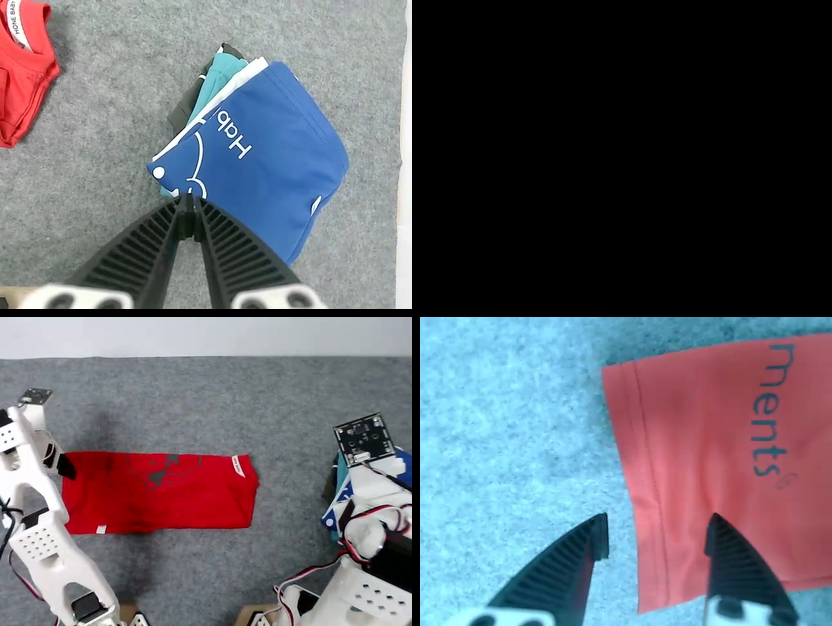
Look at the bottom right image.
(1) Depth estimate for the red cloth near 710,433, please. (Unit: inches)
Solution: 5.9 inches
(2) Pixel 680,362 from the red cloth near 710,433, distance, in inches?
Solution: 1.5 inches
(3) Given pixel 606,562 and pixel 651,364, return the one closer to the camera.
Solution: Pixel 651,364
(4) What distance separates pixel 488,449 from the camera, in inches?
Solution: 6.5 inches
